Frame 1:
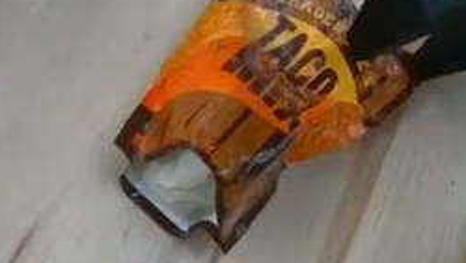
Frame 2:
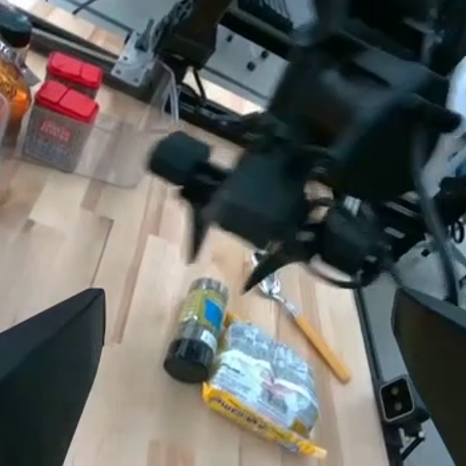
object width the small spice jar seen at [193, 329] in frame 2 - 0.048 m.
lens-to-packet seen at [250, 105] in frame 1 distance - 0.186 m.
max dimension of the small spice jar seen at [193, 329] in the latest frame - 0.111 m.
